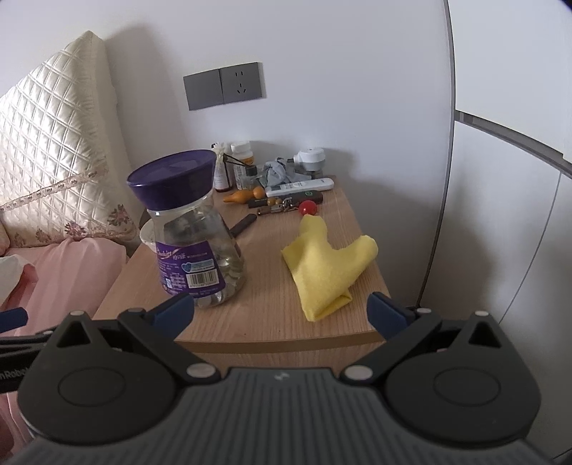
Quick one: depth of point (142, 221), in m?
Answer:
0.642 meters
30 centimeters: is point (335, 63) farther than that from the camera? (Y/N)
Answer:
Y
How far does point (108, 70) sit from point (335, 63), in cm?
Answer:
52.7 centimeters
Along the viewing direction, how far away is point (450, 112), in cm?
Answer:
50.6 centimeters
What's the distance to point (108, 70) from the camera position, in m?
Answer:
0.454 meters
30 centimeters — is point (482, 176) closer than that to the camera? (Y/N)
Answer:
N
